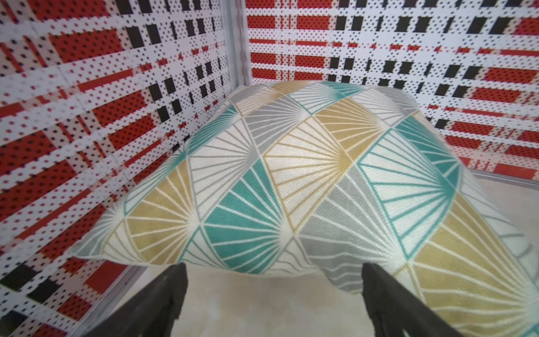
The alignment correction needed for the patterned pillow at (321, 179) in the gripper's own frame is 4.0cm right and 0.9cm up.
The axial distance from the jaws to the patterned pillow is 7.2cm.
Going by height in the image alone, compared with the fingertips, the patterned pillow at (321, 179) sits higher.
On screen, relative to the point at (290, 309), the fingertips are higher.
